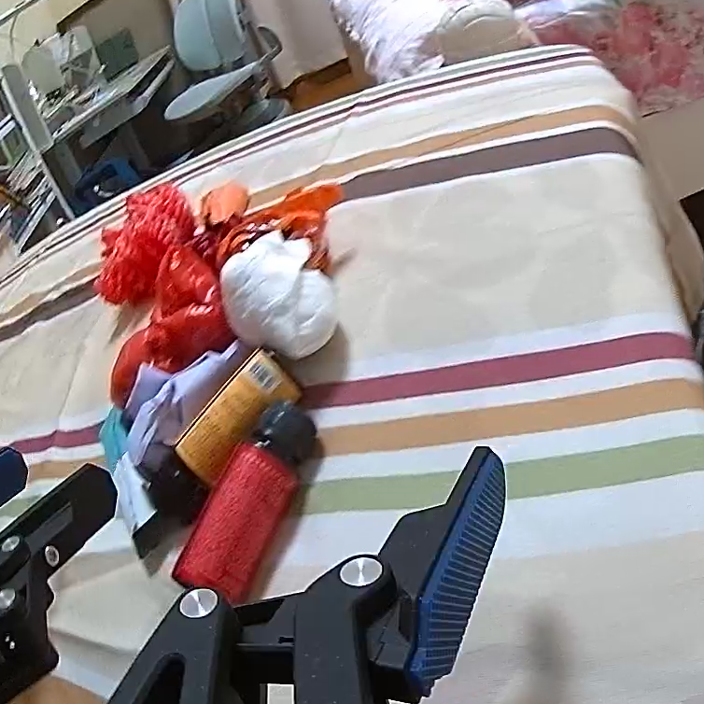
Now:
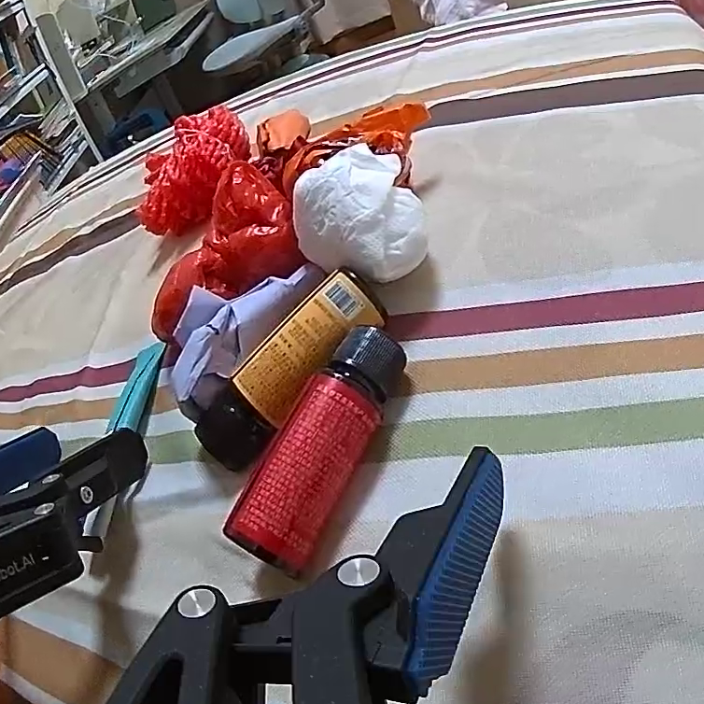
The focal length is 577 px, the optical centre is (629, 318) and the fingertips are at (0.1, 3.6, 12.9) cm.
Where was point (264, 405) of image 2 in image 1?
[202, 469]
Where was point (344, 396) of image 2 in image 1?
[263, 461]
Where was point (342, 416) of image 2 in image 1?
[262, 479]
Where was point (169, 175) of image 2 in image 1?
[122, 250]
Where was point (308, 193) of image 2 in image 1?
[231, 280]
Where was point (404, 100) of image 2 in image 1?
[325, 175]
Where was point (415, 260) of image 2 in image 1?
[324, 337]
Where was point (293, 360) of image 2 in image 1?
[224, 430]
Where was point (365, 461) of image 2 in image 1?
[286, 515]
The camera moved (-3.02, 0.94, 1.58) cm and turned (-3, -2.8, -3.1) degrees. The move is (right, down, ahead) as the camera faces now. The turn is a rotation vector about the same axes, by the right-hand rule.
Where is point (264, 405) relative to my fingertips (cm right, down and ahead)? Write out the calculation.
In image 1: (202, 469)
Lens distortion: too large to triangulate
Depth: about 13.6 cm
Right of the camera: about -10.2 cm
Down from the camera: about 2.4 cm
Offset = (right, down, depth) - fingertips = (-10.2, 2.4, 13.6) - (0.1, 3.6, 12.9) = (-10.3, -1.2, 0.7) cm
Would the fingertips close on that exact spot? no
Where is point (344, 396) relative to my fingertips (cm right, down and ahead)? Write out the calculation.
In image 1: (263, 461)
Lens distortion: too large to triangulate
Depth: about 13.3 cm
Right of the camera: about -7.3 cm
Down from the camera: about 2.0 cm
Offset = (right, down, depth) - fingertips = (-7.3, 2.0, 13.3) - (0.1, 3.6, 12.9) = (-7.4, -1.6, 0.4) cm
Would the fingertips close on that exact spot? no
